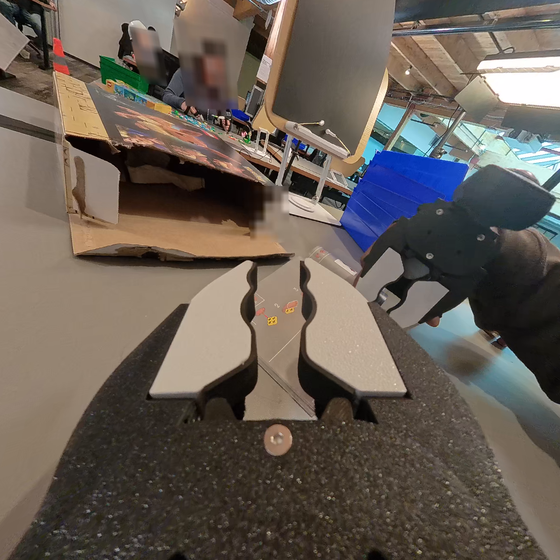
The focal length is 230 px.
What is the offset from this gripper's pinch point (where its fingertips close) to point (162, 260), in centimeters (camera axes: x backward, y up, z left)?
(-9.7, 1.0, 11.9)

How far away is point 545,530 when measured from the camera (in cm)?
18.9

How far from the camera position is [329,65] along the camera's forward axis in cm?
52.2

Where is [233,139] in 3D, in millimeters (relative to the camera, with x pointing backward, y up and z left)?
(-1869, 1117, 368)

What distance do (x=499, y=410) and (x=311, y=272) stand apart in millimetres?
356

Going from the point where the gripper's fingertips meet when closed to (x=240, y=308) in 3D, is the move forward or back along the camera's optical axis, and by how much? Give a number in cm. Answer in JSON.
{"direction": "back", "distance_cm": 5.3}

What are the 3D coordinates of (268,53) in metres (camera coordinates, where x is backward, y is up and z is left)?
(-3.708, 3.570, 0.186)

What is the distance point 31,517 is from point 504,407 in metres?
0.446

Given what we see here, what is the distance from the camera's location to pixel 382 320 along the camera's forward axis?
0.086 m

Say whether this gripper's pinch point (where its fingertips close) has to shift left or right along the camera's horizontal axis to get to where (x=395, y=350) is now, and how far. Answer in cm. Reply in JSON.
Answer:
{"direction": "right", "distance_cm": 3.7}

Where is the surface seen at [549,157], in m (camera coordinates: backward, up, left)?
(-4.661, 2.433, -5.349)

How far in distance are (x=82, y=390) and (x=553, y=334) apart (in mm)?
415

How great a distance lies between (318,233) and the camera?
1.746 feet

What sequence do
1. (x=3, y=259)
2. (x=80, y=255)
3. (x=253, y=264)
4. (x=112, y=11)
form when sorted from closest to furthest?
(x=253, y=264) < (x=3, y=259) < (x=80, y=255) < (x=112, y=11)

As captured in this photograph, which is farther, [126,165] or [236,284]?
[126,165]

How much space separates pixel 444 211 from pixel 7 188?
420 mm

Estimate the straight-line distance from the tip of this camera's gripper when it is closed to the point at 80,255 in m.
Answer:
0.184

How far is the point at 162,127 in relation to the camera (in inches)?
13.93

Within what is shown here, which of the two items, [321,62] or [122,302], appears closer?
[122,302]

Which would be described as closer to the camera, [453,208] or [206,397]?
[206,397]

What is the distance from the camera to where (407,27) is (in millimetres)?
4138

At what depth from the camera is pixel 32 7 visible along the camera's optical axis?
3350mm

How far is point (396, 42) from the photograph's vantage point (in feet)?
15.657

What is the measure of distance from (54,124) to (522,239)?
2.213 feet

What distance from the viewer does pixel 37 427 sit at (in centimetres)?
11.5

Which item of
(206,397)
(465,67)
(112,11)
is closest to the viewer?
(206,397)

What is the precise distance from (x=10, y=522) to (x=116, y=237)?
211 millimetres
